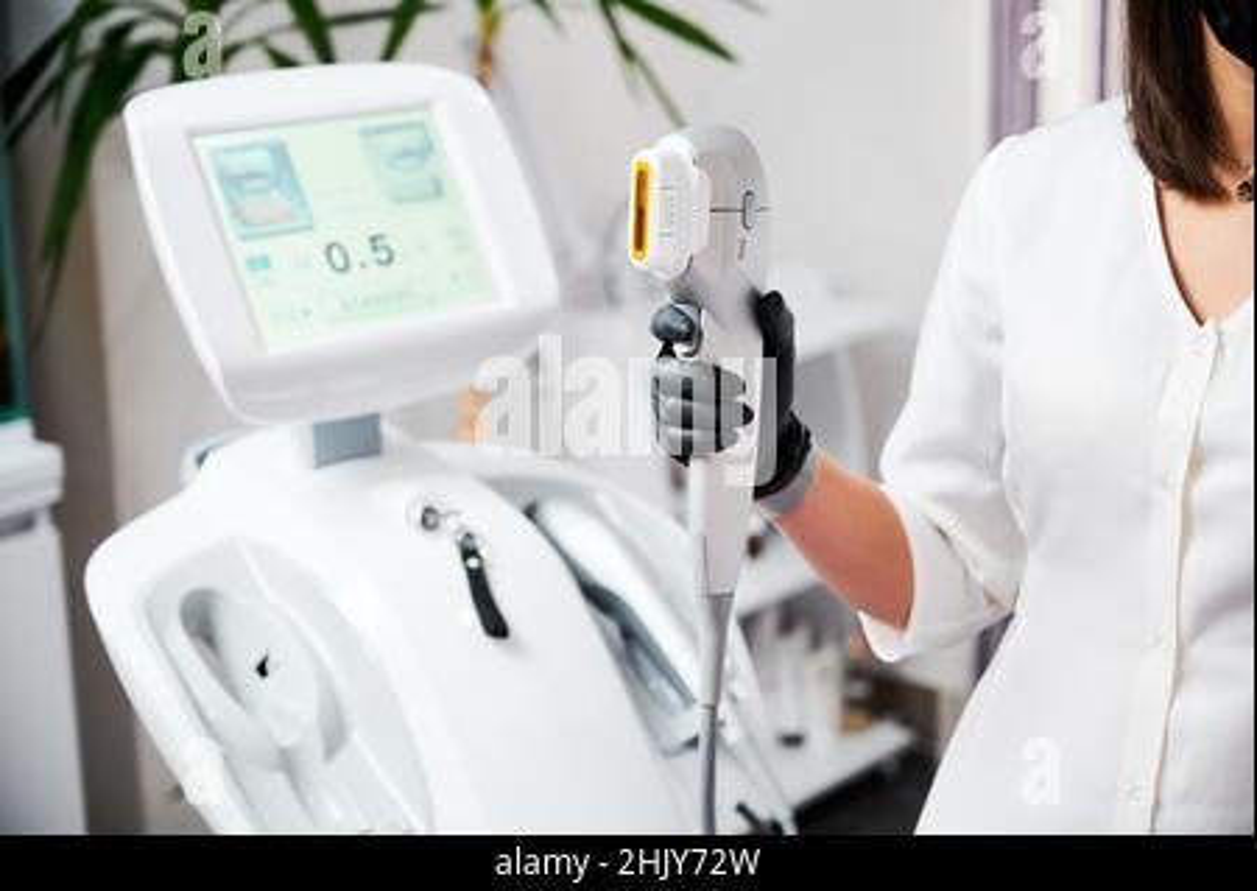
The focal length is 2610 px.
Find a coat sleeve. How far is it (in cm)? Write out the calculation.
Location: (956, 445)
Endpoints: (939, 646), (990, 155)
Span in the image = sqrt((990 - 939)^2 + (646 - 155)^2) = 494 px
Real span ≈ 31.9 cm
Distance = focal length * real span / span in the image = 2610 * 31.9 / 494 = 168.5 cm
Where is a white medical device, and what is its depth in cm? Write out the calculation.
Location: (372, 529)
Endpoints: (250, 76), (501, 830)
Span in the image = sqrt((501 - 250)^2 + (830 - 76)^2) = 795 px
Real span ≈ 60.3 cm
Distance = focal length * real span / span in the image = 2610 * 60.3 / 795 = 198.0 cm
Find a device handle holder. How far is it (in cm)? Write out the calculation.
Location: (258, 696)
Endpoints: (191, 593), (347, 828)
Span in the image = sqrt((347 - 191)^2 + (828 - 593)^2) = 282 px
Real span ≈ 21.5 cm
Distance = focal length * real span / span in the image = 2610 * 21.5 / 282 = 199.0 cm
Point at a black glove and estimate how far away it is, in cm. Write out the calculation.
Location: (719, 395)
Endpoints: (652, 319), (800, 470)
Span in the image = sqrt((800 - 652)^2 + (470 - 319)^2) = 211 px
Real span ≈ 12.7 cm
Distance = focal length * real span / span in the image = 2610 * 12.7 / 211 = 157.1 cm
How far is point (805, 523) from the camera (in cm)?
166.3
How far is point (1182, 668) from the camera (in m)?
1.50
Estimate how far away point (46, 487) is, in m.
2.15
